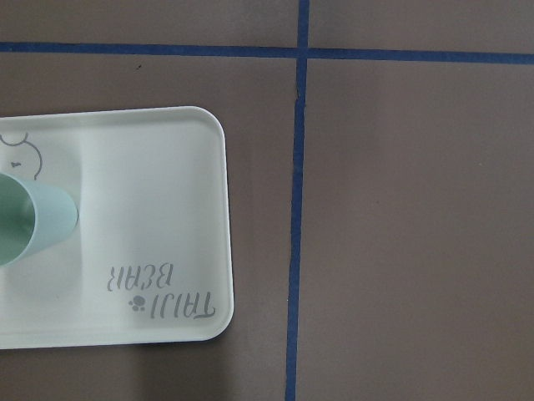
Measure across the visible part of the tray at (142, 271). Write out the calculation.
Physical size ~ 22.5 cm
Edges: (107, 111), (117, 343)
Size in pixels = sqrt((117 - 107)**2 + (343 - 111)**2) = 232 px
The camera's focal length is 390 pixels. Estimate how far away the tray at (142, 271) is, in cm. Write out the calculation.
Depth = focal length * physical size / size in pixels = 390 * 22.5 / 232 = 37.8 cm
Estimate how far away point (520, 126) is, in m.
0.373
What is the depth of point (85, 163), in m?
0.377
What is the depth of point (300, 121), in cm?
37.6
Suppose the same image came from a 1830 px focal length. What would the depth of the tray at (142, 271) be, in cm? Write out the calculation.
Depth = focal length * physical size / size in pixels = 1830 * 22.5 / 232 = 177.5 cm
